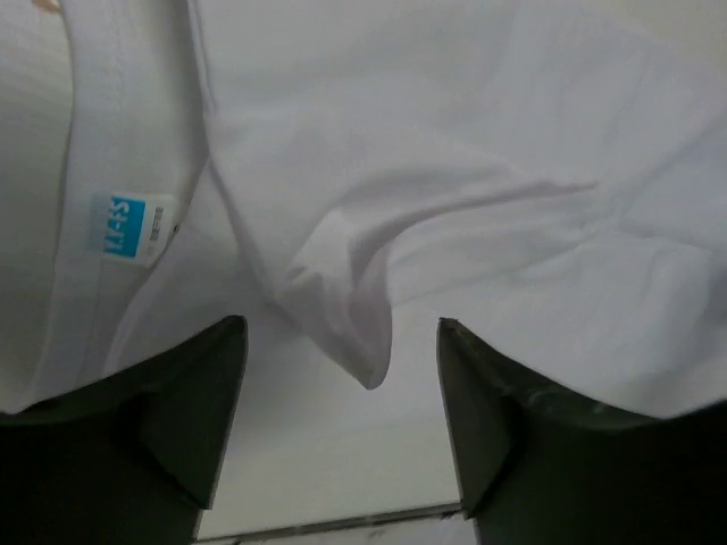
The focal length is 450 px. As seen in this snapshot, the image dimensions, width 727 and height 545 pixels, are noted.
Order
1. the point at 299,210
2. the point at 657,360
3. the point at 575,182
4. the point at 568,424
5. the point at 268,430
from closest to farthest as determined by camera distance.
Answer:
the point at 568,424
the point at 299,210
the point at 268,430
the point at 575,182
the point at 657,360

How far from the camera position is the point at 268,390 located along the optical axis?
202 mm

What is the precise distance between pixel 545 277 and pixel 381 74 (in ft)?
0.535

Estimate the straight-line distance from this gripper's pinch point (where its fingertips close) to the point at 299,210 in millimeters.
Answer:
51

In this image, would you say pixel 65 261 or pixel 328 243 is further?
pixel 328 243

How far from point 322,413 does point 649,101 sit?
0.803 ft

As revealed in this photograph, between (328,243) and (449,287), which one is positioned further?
(449,287)

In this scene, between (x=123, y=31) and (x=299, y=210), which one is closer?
(x=123, y=31)

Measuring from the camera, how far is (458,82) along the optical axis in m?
0.183

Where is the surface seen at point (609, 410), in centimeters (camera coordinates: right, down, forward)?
(4.3, 2.3, 7.4)

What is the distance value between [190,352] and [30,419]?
0.045 meters

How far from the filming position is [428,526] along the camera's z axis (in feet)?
1.042

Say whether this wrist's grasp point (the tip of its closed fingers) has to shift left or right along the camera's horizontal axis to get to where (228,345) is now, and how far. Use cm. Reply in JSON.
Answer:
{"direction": "left", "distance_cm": 3.1}

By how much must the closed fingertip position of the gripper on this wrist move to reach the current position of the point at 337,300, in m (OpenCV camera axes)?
(-0.001, -0.008, 0.024)

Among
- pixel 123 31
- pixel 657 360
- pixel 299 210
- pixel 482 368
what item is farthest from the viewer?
pixel 657 360

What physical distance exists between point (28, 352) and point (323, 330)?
0.100m

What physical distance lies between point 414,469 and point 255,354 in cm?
15.3

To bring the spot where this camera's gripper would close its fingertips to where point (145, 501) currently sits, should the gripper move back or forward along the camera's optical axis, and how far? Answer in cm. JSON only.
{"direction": "back", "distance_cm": 6.9}

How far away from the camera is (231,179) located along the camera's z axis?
15.6 centimetres

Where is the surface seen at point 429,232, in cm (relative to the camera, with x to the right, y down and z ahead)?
(3.5, -2.1, 20.8)

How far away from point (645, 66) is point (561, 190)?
7.6 cm

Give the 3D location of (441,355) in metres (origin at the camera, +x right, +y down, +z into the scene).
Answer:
(0.027, 0.025, 0.139)

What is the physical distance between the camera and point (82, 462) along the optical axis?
62mm

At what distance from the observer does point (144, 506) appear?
0.080m

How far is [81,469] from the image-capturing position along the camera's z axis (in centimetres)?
6.1

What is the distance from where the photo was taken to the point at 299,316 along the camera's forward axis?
17.9 centimetres

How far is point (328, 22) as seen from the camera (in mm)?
150
